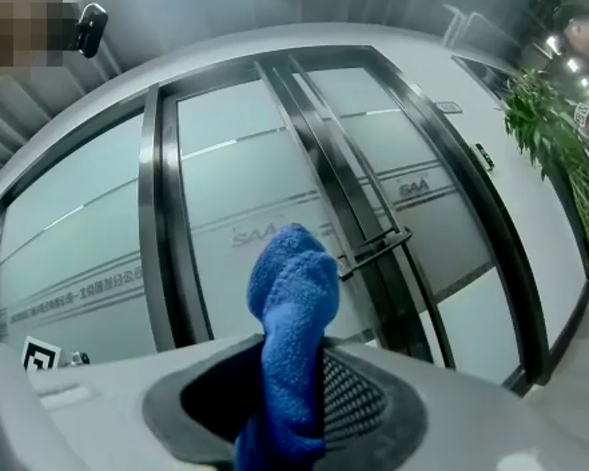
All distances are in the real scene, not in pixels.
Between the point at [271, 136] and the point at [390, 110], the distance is 801 millimetres.
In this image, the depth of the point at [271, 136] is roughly 999 millimetres.
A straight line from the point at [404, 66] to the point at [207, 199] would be 1815 millimetres long.
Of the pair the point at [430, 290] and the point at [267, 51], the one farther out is the point at [267, 51].
